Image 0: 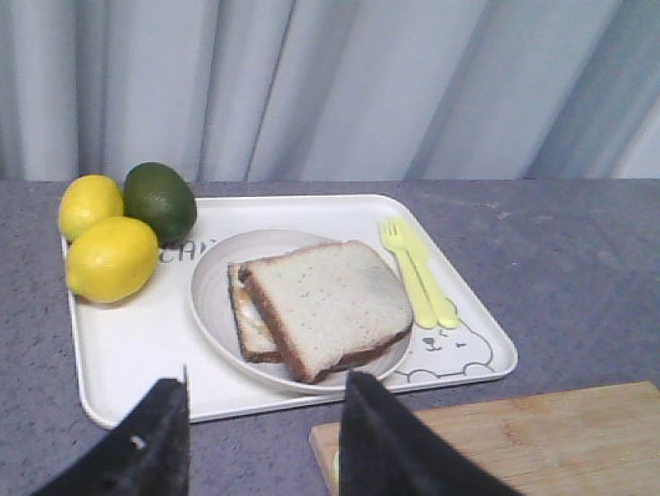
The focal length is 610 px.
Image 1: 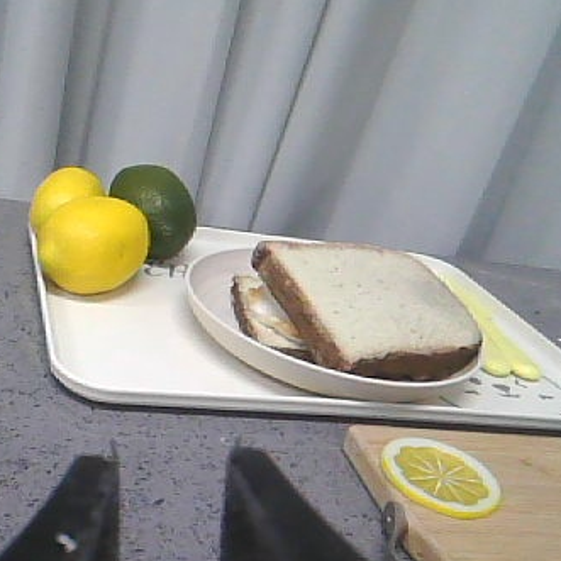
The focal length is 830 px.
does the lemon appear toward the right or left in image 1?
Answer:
left
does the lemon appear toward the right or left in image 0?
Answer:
left
